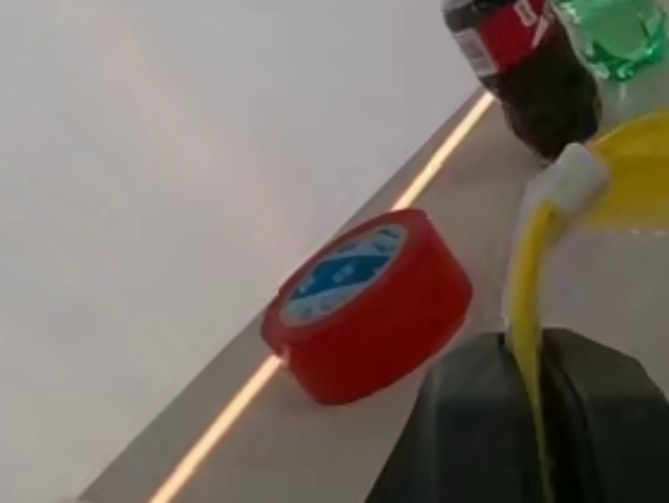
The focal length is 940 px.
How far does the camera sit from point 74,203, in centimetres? approximately 85.2 cm
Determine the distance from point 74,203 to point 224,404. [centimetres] approximately 30.1 cm
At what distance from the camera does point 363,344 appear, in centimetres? approximately 50.8 cm
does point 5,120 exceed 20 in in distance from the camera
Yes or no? yes
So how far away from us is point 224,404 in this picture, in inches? approximately 25.0 in
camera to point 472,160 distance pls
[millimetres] approximately 702 mm
